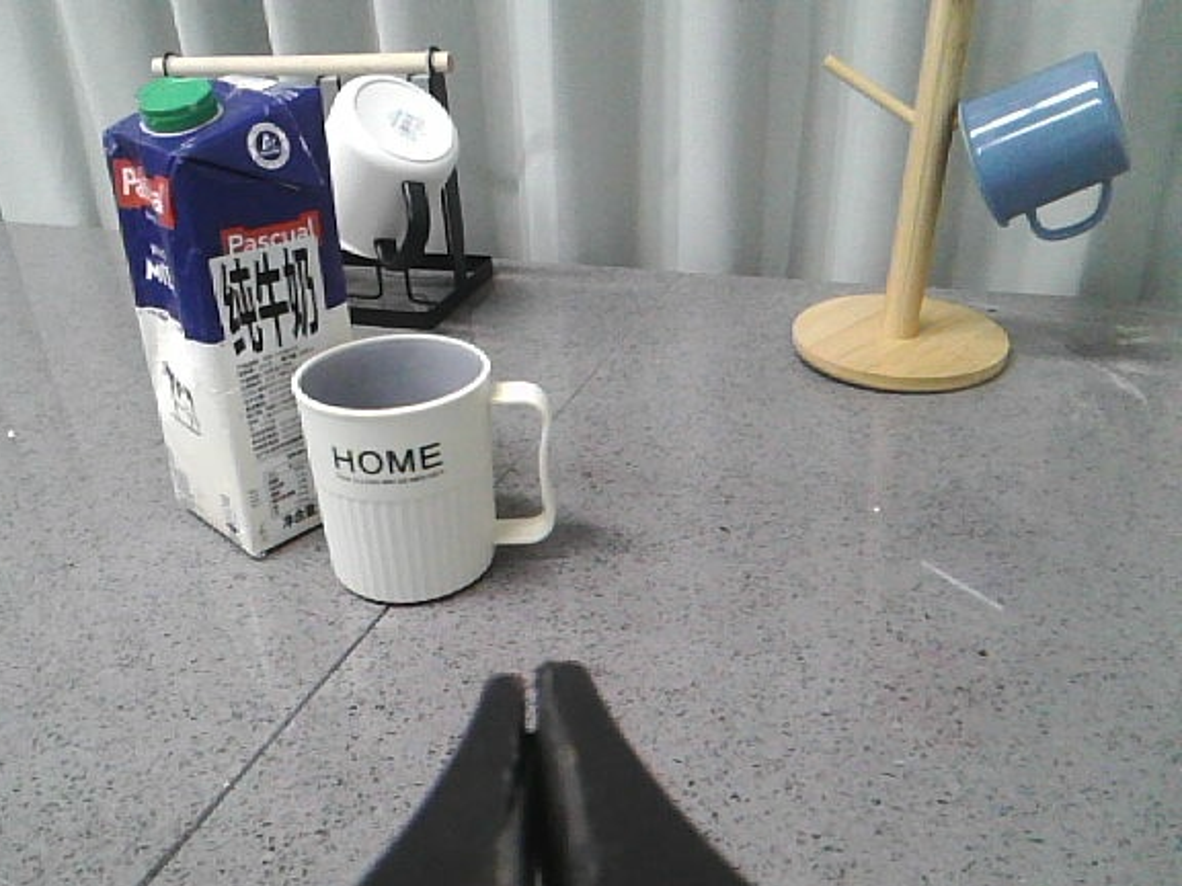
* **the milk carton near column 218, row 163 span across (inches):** 4
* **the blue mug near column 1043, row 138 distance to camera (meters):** 0.53
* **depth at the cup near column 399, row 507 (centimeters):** 41
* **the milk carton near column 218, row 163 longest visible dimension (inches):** 8
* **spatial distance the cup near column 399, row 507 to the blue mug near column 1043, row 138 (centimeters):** 39
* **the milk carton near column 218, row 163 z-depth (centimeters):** 39
